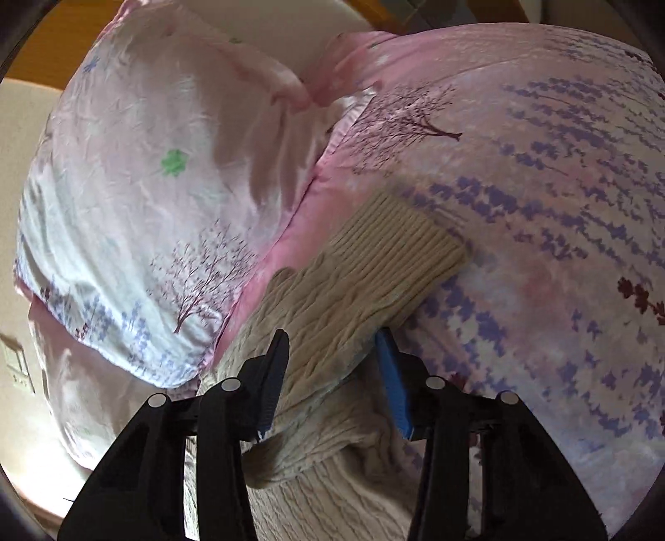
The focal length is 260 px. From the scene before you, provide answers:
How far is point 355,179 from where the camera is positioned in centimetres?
19.5

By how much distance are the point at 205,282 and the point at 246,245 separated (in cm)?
5.5

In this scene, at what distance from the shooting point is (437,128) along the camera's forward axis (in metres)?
0.147

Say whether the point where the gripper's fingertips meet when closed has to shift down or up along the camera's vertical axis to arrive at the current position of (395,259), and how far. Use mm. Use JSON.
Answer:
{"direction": "up", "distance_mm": 43}

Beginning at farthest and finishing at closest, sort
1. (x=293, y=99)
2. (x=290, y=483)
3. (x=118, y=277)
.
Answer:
(x=293, y=99) > (x=118, y=277) > (x=290, y=483)

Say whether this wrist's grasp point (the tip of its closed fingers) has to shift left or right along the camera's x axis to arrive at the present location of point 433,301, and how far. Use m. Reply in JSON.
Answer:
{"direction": "right", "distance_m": 0.050}

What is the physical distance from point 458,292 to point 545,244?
49mm

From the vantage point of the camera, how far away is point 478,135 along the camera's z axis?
12.2 centimetres

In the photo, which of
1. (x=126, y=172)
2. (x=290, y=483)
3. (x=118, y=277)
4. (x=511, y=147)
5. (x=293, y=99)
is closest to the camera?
(x=511, y=147)

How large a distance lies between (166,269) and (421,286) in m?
0.217

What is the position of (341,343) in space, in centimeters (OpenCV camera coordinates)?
(0.5, 3.7, 12.8)

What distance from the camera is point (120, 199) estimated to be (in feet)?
0.532

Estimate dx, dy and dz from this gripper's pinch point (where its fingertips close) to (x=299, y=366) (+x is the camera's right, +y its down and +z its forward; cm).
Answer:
(-2.0, 1.8, 0.9)

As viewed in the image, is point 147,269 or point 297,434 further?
point 147,269

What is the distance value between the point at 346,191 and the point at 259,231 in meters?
0.085

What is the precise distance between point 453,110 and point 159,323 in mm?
332

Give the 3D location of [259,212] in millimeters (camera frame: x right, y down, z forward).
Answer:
(-64, -51, 214)

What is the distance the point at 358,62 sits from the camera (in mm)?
263

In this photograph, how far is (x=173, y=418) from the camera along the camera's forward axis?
0.205 ft

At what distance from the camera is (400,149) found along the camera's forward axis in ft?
0.548

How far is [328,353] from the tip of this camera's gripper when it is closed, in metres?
0.008

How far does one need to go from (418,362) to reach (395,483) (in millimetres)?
76

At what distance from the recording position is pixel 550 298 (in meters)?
0.076

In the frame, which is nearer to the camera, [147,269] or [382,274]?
[382,274]

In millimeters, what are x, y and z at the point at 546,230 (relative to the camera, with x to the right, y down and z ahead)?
(96, -18, 84)

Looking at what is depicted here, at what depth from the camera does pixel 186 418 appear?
63mm
